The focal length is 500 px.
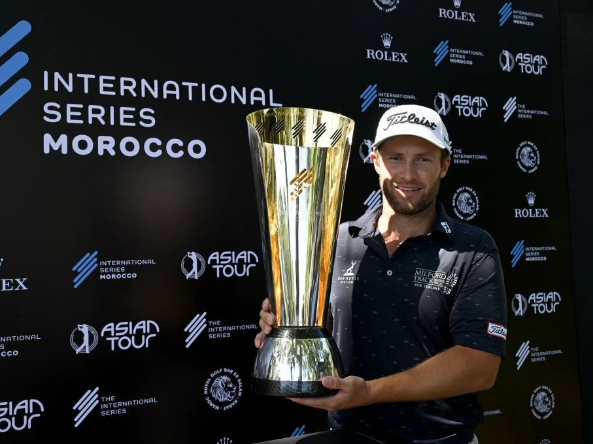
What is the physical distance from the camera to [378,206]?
1572 mm

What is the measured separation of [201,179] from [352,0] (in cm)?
121

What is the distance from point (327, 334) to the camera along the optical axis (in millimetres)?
1084

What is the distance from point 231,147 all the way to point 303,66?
55 cm

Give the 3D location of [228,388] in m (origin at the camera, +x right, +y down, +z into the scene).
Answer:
(-0.30, 0.74, 2.22)

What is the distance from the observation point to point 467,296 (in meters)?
1.32

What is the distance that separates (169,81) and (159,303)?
97 centimetres

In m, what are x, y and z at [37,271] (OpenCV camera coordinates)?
(-1.03, 0.20, 1.98)

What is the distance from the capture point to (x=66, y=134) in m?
2.04

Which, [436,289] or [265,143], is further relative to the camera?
[436,289]

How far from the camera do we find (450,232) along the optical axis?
1.41m

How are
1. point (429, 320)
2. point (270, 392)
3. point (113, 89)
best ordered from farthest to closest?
point (113, 89), point (429, 320), point (270, 392)

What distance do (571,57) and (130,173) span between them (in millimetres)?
2688

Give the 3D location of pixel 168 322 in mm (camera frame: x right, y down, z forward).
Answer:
(-551, 431, 2153)

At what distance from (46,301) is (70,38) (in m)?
1.07

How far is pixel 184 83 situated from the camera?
2.22 metres

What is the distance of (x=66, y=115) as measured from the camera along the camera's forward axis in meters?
2.04

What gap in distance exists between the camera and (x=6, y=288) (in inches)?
76.1

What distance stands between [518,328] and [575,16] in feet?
6.36

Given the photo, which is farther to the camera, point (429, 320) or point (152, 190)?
point (152, 190)

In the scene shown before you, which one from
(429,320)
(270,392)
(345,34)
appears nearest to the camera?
(270,392)

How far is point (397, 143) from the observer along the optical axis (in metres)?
1.44

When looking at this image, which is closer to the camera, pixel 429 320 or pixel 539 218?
pixel 429 320
